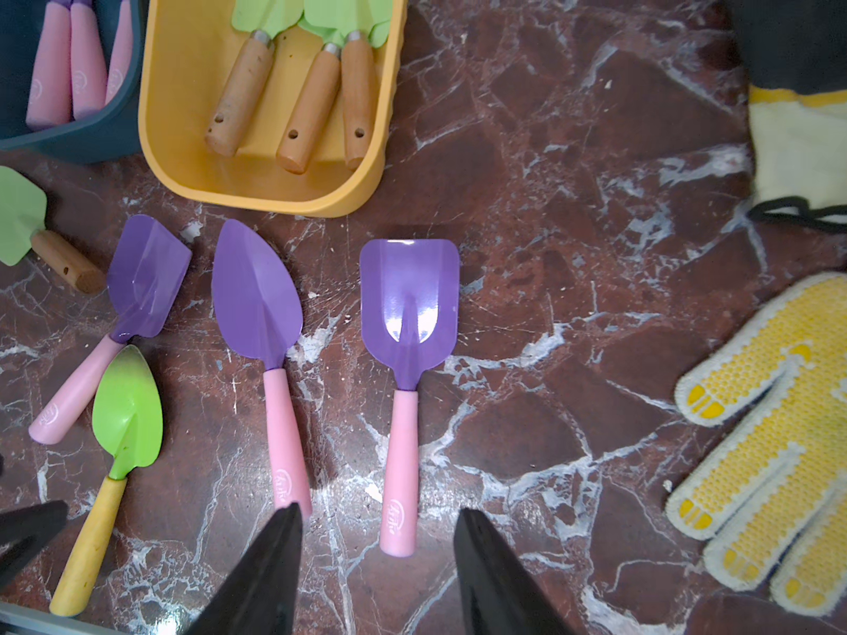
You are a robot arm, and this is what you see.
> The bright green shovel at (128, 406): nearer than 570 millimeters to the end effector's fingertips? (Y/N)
Y
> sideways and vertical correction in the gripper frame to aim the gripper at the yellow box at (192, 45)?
The alignment correction needed for the yellow box at (192, 45) in the end effector's frame is 135 millimeters left and 138 millimeters up.
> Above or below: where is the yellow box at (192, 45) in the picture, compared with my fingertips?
In the picture, the yellow box at (192, 45) is above the fingertips.
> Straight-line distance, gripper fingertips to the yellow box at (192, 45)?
It's 315 millimeters.
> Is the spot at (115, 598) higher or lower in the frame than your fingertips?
In the frame, the spot at (115, 598) appears lower than the fingertips.
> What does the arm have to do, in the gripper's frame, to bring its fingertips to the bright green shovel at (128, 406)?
The gripper should go 218 millimeters left, 115 millimeters down and 183 millimeters forward.
